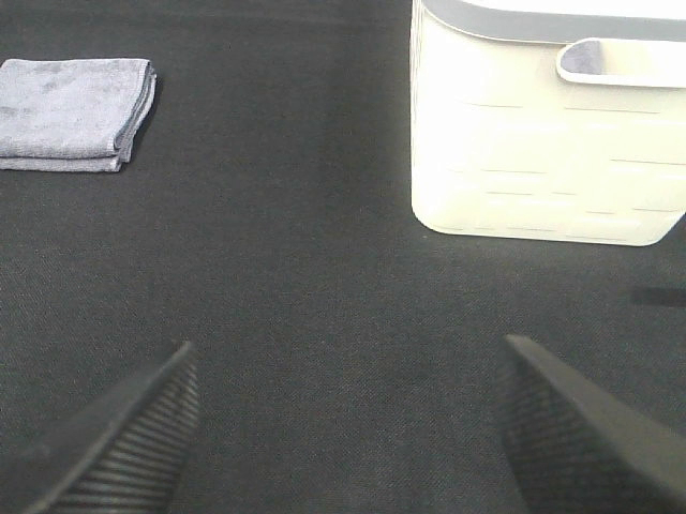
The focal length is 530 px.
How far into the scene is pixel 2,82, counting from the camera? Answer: About 551 millimeters
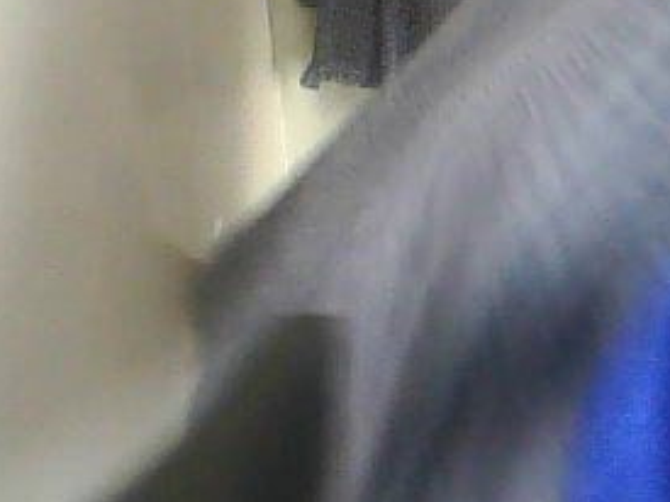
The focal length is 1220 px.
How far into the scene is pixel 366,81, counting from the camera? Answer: About 348 millimeters
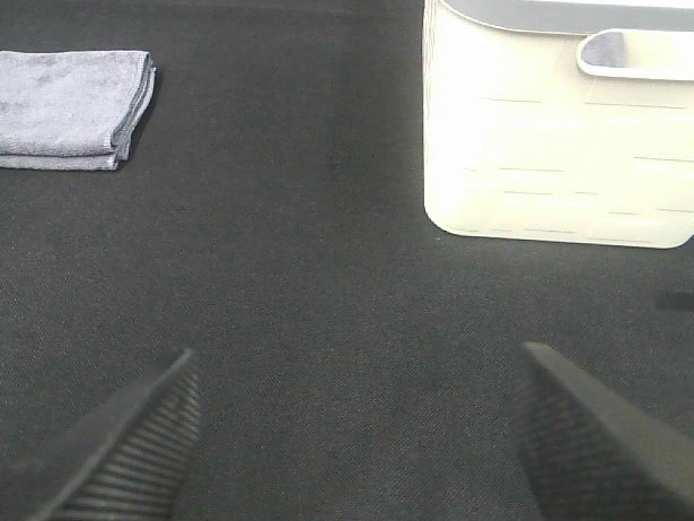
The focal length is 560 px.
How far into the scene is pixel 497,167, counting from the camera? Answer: About 394 millimeters
